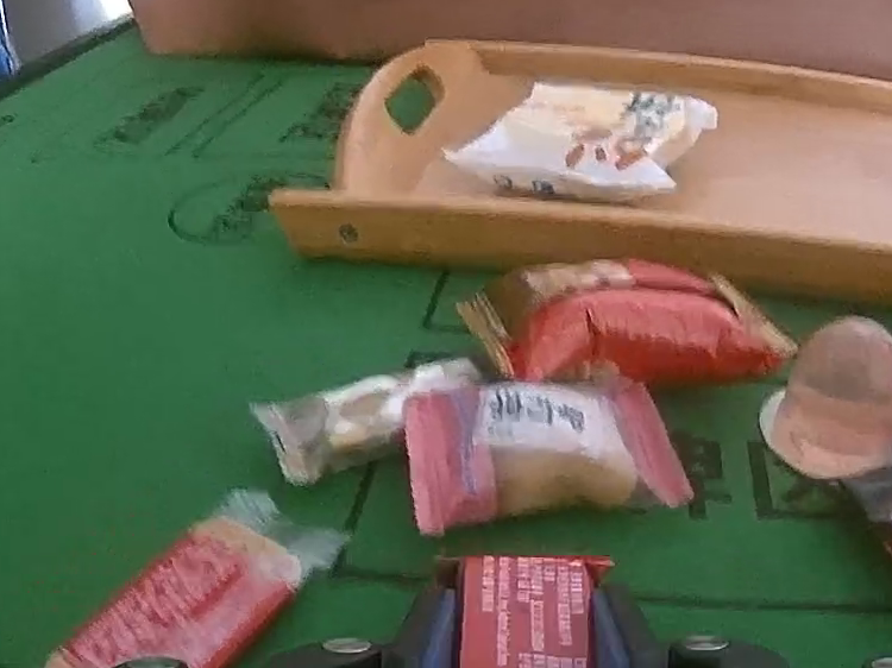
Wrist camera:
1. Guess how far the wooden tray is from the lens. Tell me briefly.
Approximately 15.2 inches.
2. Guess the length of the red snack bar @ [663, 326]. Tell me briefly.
I make the red snack bar @ [663, 326] about 3.7 inches.
